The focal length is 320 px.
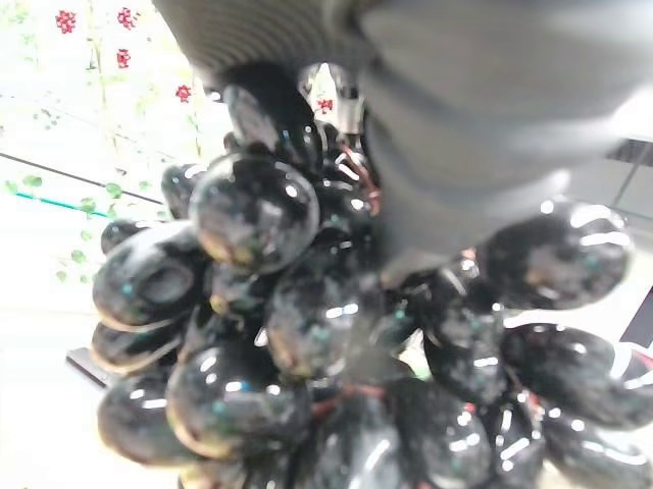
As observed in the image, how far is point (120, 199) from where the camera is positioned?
0.59m

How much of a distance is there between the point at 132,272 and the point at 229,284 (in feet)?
0.07

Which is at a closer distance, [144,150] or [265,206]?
[265,206]

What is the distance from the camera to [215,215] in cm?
6.6

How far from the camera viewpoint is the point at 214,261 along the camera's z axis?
0.264 feet

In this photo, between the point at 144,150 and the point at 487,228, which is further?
the point at 144,150

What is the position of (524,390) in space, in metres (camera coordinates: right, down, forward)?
(0.050, 0.034, 0.084)

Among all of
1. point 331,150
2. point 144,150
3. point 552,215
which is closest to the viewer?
point 552,215

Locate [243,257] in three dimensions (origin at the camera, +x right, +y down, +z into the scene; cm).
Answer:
(-2.0, -0.1, 7.2)

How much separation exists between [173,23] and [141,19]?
0.74 metres

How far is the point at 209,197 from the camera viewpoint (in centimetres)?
6.6

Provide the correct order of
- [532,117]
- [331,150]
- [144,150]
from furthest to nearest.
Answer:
[144,150] → [331,150] → [532,117]

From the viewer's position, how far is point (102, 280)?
78 mm

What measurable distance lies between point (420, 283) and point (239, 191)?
5.6cm

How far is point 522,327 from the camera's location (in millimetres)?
90

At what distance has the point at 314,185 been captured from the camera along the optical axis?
3.42 inches

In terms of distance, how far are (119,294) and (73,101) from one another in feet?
2.42

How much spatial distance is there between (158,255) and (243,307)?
0.080 ft

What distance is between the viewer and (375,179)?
89mm

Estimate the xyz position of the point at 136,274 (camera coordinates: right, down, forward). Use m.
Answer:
(-0.047, 0.003, 0.076)

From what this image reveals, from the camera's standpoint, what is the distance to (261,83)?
7.8 centimetres
